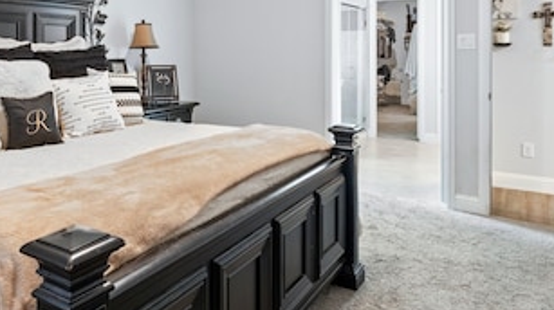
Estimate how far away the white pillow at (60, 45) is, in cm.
352.1
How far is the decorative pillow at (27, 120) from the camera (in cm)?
244.5
